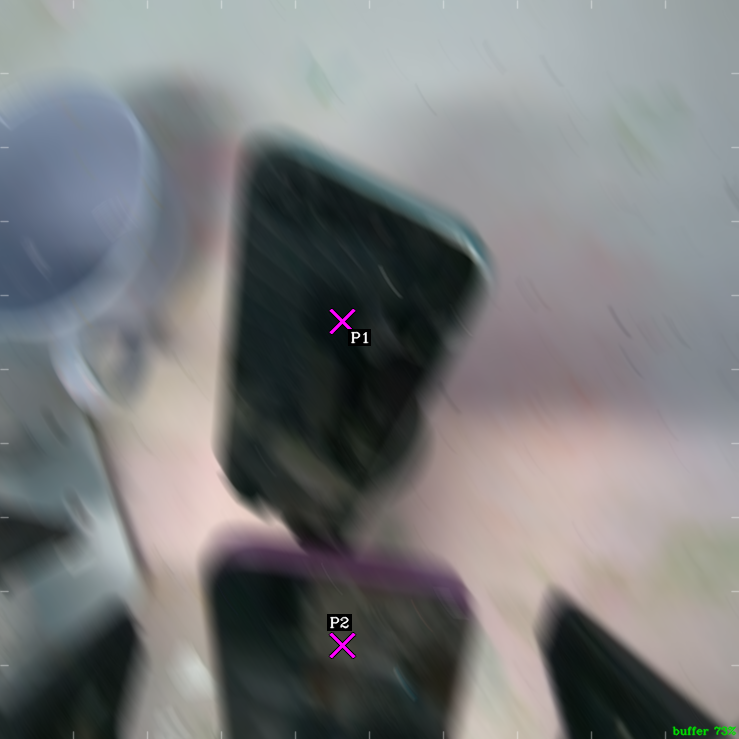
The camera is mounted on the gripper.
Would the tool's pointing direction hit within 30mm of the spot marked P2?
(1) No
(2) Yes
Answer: (2) Yes
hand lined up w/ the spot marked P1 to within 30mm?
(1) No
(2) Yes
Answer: (1) No
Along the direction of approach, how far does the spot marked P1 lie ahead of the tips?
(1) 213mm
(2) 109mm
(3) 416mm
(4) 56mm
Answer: (4) 56mm
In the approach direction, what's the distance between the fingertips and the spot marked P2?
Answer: 8mm
